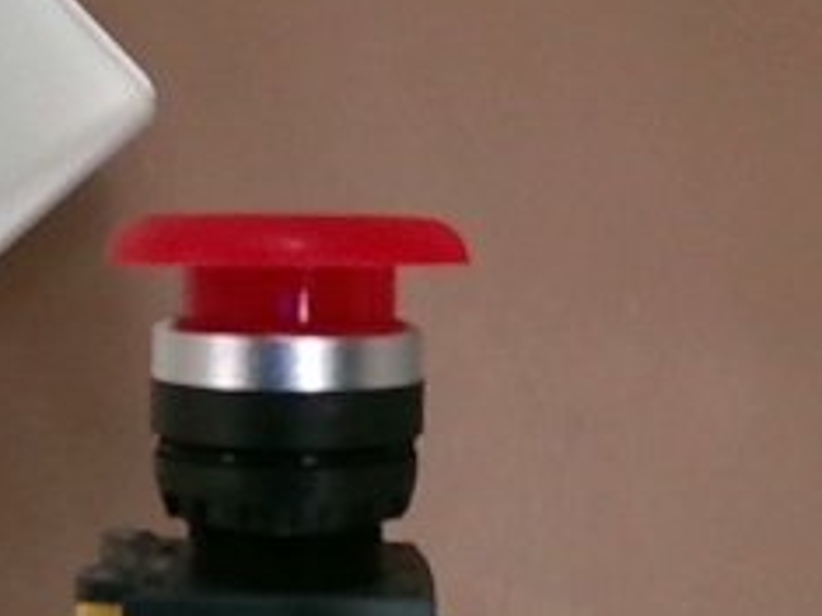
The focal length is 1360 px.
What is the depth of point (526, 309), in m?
0.445
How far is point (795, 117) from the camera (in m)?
0.458
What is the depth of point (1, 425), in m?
0.427
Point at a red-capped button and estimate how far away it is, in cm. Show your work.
Location: (271, 274)
Endpoints: (290, 215), (290, 330)
Span in the image = 330 - 215 = 115 px
Physical span ≈ 1.1 cm
Distance from the camera = focal length * physical span / span in the image = 1360 * 1.1 / 115 = 13.0 cm
